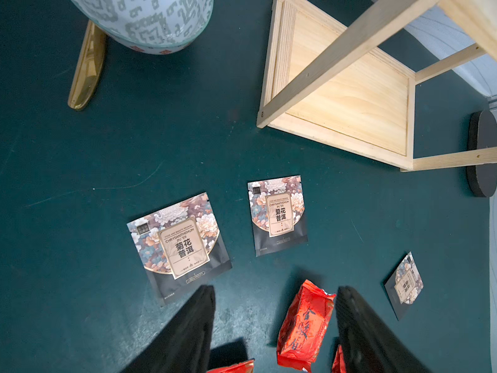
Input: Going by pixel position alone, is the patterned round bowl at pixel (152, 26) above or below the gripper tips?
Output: above
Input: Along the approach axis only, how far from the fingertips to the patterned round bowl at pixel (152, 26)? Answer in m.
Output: roughly 0.134 meters
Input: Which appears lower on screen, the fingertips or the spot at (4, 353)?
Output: the spot at (4, 353)
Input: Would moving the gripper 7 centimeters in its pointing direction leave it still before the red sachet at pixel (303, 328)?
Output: yes
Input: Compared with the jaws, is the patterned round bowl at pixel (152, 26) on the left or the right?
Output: left
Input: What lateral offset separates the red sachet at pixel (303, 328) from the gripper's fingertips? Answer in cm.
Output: 3.3 centimeters to the right
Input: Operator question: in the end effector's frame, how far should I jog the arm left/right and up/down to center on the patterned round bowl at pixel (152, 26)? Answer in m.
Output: 0.096 meters to the left; 0.114 meters up
